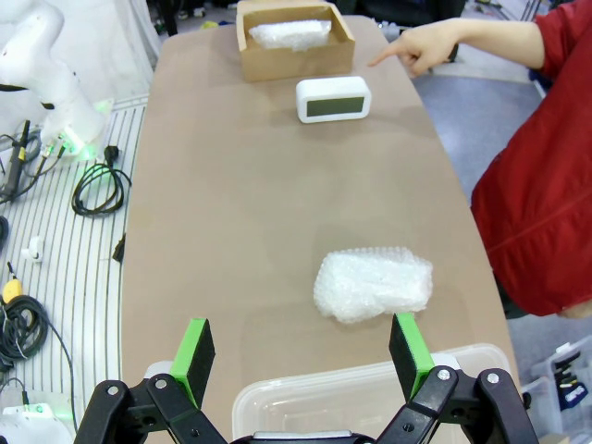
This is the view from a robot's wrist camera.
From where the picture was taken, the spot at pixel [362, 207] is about 545 millimetres away.
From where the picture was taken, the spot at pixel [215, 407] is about 407 millimetres away.
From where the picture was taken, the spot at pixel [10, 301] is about 560 millimetres away.
